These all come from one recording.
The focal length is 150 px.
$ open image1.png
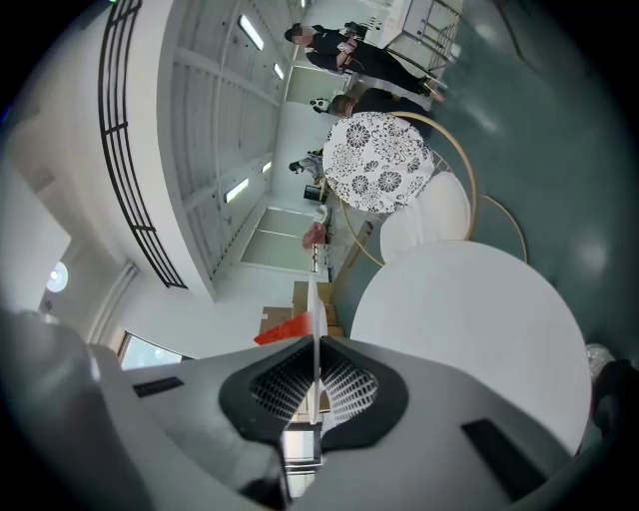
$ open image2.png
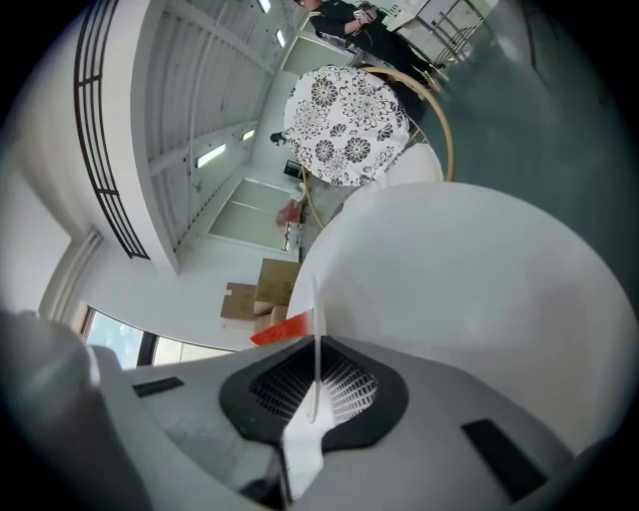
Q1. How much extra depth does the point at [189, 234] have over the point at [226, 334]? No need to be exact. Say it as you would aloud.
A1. Fifty-eight centimetres

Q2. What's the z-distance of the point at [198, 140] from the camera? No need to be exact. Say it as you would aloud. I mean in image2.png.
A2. One hundred eighty-three centimetres

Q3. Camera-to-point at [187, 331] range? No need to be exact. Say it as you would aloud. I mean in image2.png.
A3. One hundred seventy-seven centimetres

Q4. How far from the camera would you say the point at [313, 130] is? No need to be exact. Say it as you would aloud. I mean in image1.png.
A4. Four hundred five centimetres

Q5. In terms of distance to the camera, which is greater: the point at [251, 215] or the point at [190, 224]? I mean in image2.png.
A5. The point at [251, 215]

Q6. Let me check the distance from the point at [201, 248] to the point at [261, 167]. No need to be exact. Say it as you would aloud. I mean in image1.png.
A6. Three hundred forty-three centimetres

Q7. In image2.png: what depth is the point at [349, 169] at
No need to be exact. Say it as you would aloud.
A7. Forty-eight centimetres

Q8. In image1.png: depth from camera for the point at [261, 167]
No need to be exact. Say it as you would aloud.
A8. Four hundred twenty-seven centimetres

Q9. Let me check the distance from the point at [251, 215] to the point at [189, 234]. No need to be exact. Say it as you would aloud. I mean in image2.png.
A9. One hundred sixty-three centimetres

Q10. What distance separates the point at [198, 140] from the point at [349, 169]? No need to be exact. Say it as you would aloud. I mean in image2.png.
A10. Three hundred twenty-three centimetres

